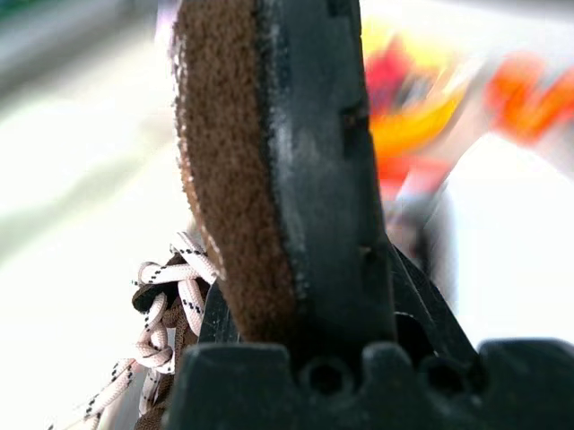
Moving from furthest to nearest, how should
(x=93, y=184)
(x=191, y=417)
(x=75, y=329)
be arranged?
(x=93, y=184), (x=75, y=329), (x=191, y=417)

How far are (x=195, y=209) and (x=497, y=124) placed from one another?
0.324 meters

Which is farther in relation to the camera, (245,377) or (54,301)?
(54,301)

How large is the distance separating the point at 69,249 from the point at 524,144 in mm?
387

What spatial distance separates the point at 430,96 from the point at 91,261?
320 millimetres

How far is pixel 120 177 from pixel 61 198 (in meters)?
0.057

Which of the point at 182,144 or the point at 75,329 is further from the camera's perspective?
the point at 75,329

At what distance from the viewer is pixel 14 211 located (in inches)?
12.73

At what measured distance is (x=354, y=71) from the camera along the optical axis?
0.177 feet

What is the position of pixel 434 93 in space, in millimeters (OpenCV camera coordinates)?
(136, -108, 314)

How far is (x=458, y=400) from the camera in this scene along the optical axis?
50mm

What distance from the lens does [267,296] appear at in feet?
0.200

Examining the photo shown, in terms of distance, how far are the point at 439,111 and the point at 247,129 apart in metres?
0.303

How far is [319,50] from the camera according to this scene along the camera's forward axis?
0.174 feet

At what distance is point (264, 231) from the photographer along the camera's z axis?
59mm

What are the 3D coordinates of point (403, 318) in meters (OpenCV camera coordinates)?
(0.022, 0.019, 0.063)

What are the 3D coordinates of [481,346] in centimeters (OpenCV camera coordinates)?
(3.1, 2.1, 5.6)

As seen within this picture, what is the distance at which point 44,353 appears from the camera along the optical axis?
0.245 m

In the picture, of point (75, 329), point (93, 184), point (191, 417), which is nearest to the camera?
point (191, 417)

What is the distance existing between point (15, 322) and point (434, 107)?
0.379 m

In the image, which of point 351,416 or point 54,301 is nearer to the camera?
point 351,416

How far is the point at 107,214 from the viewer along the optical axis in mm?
309

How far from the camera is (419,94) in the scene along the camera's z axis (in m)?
0.314
